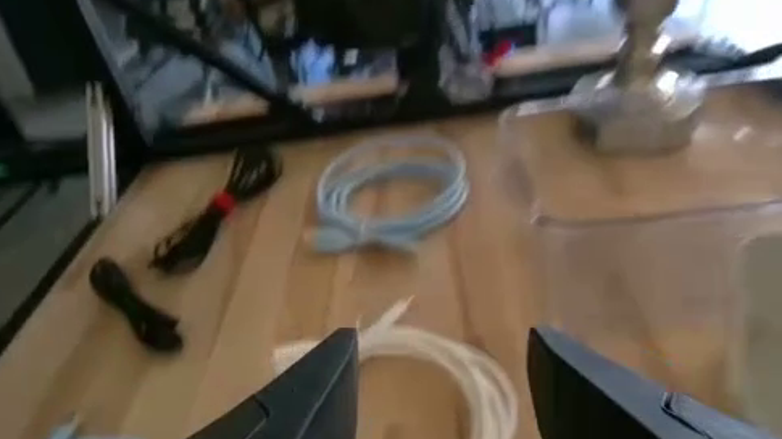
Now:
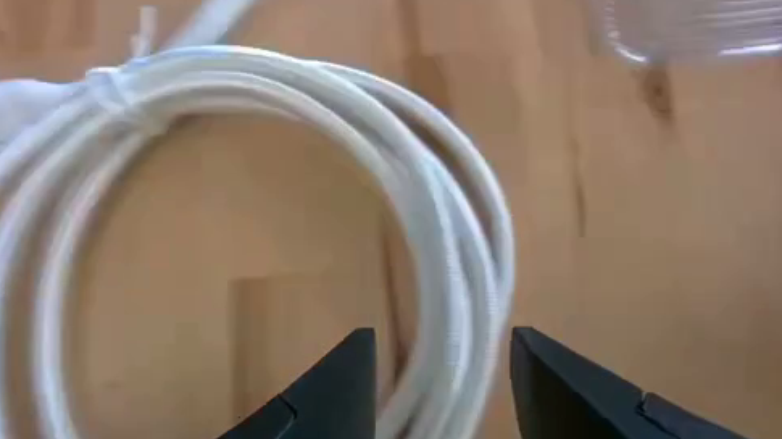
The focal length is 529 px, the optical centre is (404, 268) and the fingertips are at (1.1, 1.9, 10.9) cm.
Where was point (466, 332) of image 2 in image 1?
out of view
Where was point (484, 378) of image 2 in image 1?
out of view
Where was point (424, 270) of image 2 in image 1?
[474, 412]
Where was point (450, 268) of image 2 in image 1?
[485, 412]
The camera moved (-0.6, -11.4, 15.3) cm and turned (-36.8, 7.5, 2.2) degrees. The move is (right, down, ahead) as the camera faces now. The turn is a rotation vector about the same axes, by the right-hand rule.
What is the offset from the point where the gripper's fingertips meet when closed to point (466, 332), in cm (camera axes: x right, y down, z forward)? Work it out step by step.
In image 1: out of view, so can't triangulate
Depth ≈ 12.9 cm
Right of the camera = (x − centre x) × depth / focal length = (466 − 404) × 12.9 / 529 = 1.5 cm
Down from the camera = (y − centre y) × depth / focal length = (332 − 268) × 12.9 / 529 = 1.6 cm
From the fingertips = (right, down, depth) − fingertips = (1.5, 1.6, 12.9) − (1.1, 1.9, 10.9) = (0.4, -0.3, 2.0) cm
Between the fingers? no
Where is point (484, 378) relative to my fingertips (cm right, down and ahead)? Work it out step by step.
In image 1: out of view, so can't triangulate
Depth ≈ 12.9 cm
Right of the camera = (x − centre x) × depth / focal length = (484 − 404) × 12.9 / 529 = 2.0 cm
Down from the camera = (y − centre y) × depth / focal length = (378 − 268) × 12.9 / 529 = 2.7 cm
From the fingertips = (right, down, depth) − fingertips = (2.0, 2.7, 12.9) − (1.1, 1.9, 10.9) = (0.9, 0.8, 2.0) cm
Between the fingers? no
